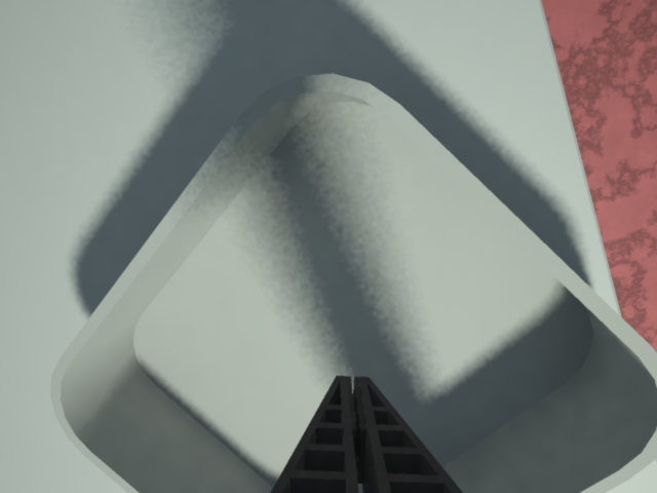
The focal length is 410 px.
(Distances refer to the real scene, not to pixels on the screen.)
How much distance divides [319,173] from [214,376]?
0.619 feet

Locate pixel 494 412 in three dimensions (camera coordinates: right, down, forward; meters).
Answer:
(0.120, 0.120, 0.296)

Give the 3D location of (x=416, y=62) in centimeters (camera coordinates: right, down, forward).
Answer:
(5.3, -11.1, 24.6)

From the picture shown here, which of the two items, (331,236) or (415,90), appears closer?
(415,90)

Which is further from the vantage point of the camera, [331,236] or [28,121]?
[28,121]

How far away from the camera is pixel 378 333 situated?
29.6cm

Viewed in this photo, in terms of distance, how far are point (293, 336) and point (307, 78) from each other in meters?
0.192

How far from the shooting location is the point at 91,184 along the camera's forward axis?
0.309 metres

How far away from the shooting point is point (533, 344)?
0.277 meters

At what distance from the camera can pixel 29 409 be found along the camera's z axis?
1.274 ft

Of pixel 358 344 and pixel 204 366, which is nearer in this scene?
pixel 358 344

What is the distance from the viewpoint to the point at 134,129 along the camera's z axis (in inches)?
11.45

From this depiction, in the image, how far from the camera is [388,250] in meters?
0.278

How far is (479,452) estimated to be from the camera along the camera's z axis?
297 mm

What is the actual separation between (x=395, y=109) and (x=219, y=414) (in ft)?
0.940

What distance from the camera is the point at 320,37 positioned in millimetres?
252

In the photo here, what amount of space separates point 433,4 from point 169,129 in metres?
0.188
